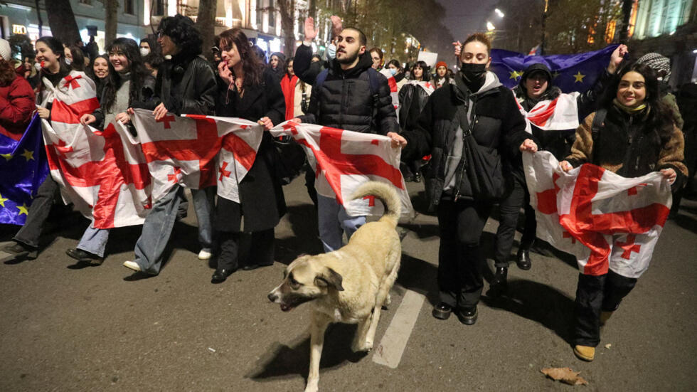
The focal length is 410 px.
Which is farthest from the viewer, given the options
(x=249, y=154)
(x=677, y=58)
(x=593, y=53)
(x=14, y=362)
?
(x=677, y=58)

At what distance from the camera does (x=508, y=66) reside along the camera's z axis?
7539 mm

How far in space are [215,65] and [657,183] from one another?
13.2 feet

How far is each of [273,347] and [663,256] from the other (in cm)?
542

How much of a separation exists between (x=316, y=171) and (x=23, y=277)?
3.08m

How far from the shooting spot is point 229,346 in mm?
3154

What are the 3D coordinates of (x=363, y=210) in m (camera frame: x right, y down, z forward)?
(0.14, 0.13, 3.79)

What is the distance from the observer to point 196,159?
4285 millimetres

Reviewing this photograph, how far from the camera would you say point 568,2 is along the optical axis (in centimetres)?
2475

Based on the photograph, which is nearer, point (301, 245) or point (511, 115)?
point (511, 115)

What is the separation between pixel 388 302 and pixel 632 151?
2.32 metres

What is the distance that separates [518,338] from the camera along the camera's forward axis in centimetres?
346

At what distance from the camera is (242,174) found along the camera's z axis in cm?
414

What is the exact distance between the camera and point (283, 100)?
4266 millimetres

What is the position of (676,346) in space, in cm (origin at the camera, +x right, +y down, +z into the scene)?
(279, 128, 350)

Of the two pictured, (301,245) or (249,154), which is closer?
(249,154)

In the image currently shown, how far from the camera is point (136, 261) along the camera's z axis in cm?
410

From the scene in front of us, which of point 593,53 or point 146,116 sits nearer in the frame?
point 146,116

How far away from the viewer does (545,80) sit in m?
5.00

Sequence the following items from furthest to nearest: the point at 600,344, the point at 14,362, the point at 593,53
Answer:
1. the point at 593,53
2. the point at 600,344
3. the point at 14,362

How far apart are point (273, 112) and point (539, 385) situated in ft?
10.8

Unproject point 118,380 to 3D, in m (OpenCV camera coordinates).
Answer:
(-1.53, 1.23, 2.74)

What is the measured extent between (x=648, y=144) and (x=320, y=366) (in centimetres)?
292
